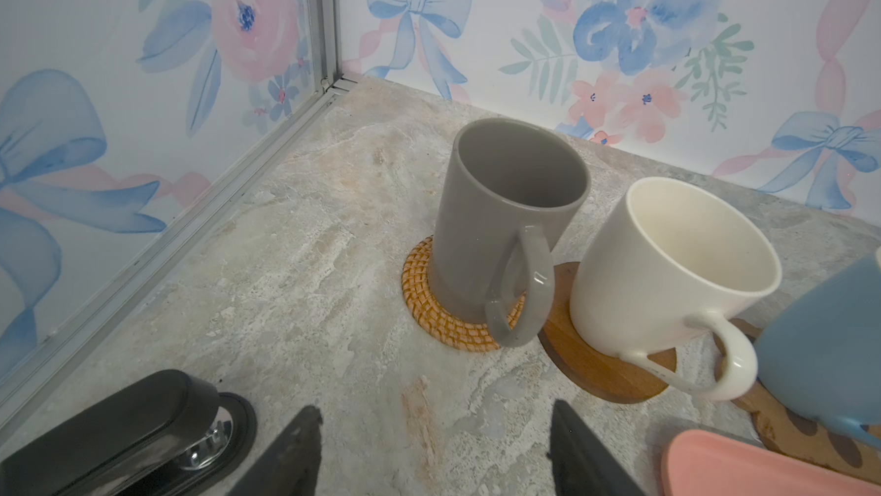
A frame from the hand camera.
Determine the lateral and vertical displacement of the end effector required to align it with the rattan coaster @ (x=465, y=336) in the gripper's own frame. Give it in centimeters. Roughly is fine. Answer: 2 centimeters to the right; 8 centimeters down
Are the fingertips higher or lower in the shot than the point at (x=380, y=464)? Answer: higher
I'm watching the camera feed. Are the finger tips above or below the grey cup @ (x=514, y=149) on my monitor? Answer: below
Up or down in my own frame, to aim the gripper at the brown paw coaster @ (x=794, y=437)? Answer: down
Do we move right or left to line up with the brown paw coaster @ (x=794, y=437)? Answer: right
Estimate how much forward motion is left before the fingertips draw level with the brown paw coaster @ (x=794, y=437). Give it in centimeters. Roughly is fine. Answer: 8 centimeters
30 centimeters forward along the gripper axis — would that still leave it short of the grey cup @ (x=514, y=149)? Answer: no
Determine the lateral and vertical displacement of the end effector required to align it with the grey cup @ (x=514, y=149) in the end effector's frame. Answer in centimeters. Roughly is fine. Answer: 5 centimeters to the right; 3 centimeters up
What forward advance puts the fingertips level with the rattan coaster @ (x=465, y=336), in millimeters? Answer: 116 millimeters
